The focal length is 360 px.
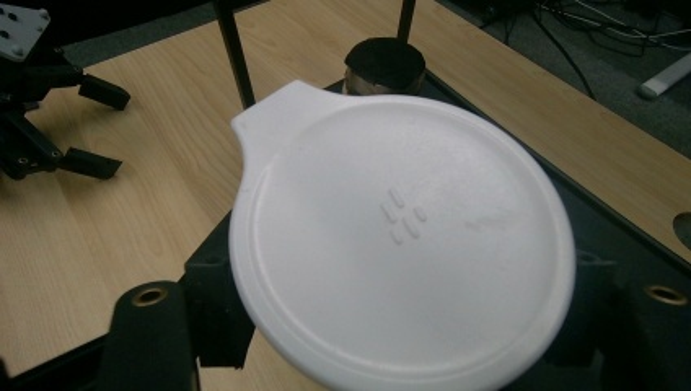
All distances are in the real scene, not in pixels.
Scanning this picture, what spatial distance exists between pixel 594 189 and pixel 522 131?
91 millimetres

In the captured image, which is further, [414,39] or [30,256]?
[414,39]

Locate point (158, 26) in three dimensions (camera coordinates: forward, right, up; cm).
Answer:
(157.3, -83.2, 75.4)

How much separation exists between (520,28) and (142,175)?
176.1 cm

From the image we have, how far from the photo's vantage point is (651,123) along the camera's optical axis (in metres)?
1.29

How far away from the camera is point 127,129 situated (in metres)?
0.36

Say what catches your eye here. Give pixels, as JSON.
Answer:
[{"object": "white lid", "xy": [403, 237]}]

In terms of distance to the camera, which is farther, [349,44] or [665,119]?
[665,119]

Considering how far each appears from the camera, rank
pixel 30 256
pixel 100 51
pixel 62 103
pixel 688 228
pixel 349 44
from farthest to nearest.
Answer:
pixel 100 51 > pixel 349 44 > pixel 62 103 > pixel 688 228 > pixel 30 256

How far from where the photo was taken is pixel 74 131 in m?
0.35

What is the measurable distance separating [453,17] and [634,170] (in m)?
0.30

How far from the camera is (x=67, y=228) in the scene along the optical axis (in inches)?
11.68

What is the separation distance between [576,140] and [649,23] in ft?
6.16

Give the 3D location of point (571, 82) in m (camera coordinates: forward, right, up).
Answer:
(1.404, 0.904, 0.452)

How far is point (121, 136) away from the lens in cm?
35.4

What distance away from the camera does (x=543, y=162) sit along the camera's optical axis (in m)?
0.34

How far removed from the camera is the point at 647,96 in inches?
53.42

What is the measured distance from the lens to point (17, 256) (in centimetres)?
28.2
